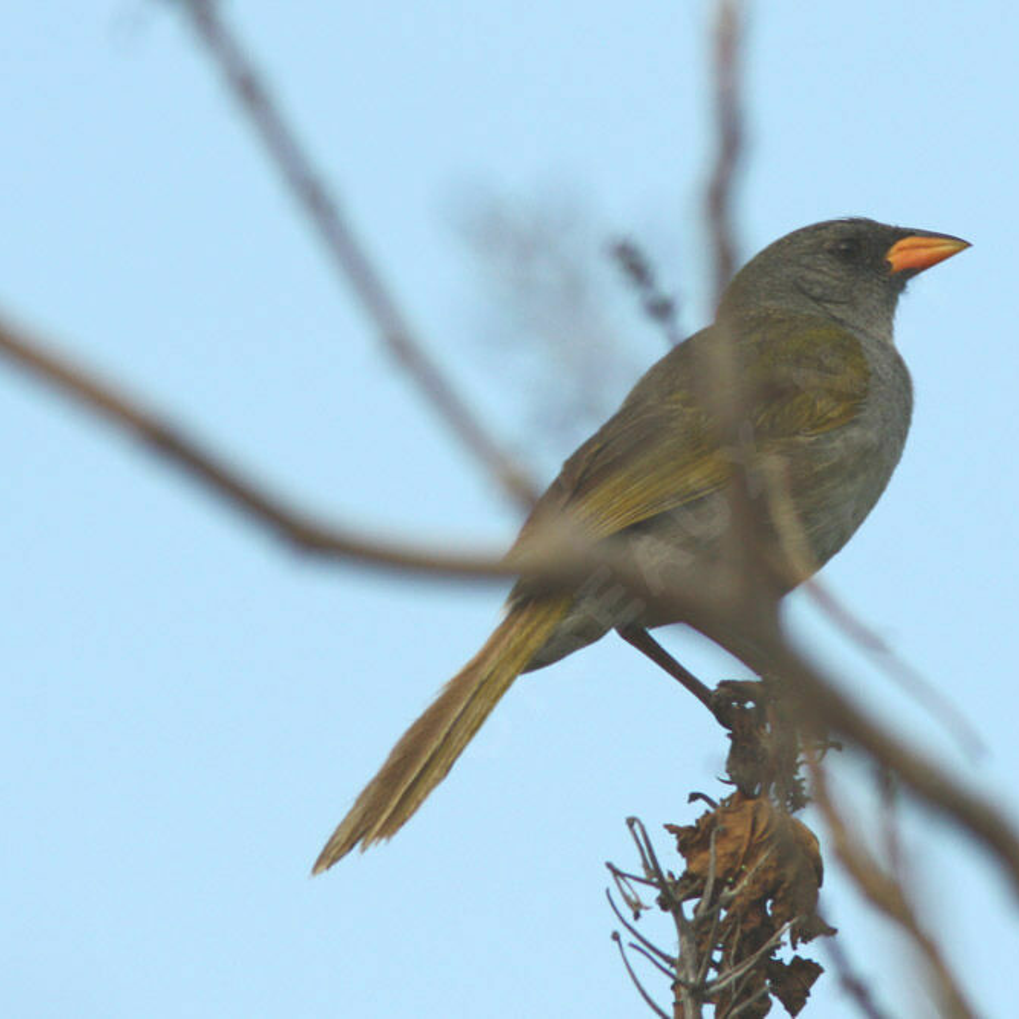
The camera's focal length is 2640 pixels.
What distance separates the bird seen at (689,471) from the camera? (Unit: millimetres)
522 millimetres
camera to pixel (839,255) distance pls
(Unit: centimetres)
65.4 centimetres
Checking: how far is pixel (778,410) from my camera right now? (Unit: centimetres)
55.4 centimetres
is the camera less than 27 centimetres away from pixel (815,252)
No
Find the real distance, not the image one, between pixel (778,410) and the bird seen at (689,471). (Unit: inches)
1.6 inches
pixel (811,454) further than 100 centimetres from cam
No
